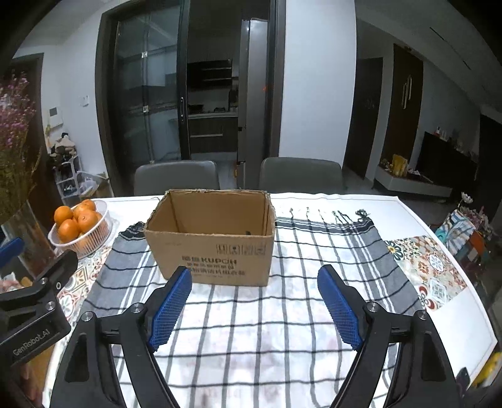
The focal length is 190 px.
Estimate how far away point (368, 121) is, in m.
2.37
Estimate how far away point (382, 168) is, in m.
2.22
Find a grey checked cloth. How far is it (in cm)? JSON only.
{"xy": [269, 346], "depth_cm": 28.3}
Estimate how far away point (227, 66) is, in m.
2.54
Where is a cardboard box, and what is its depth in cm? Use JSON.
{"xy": [216, 217], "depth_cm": 45.7}
